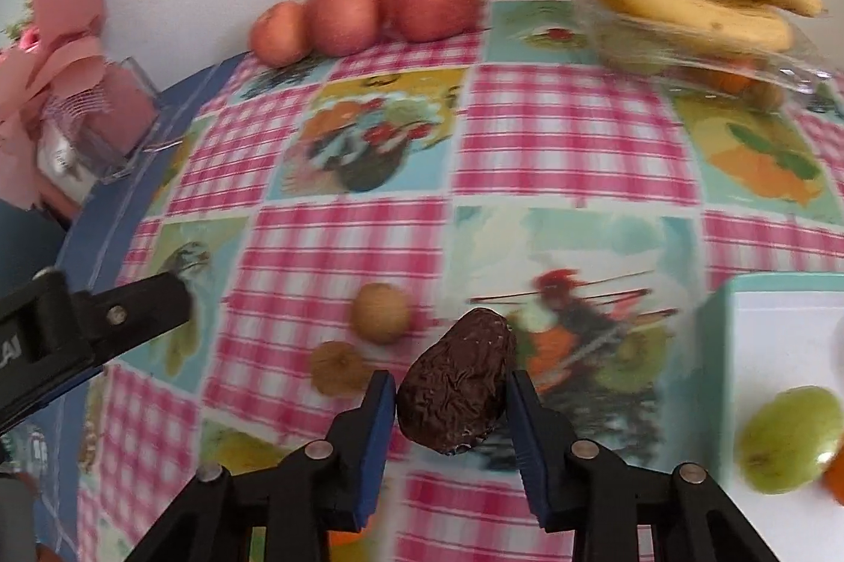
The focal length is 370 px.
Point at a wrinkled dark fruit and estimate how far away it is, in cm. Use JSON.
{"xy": [449, 400], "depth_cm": 11.1}
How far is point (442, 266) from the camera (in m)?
0.163
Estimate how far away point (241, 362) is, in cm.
16.6
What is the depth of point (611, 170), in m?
0.160
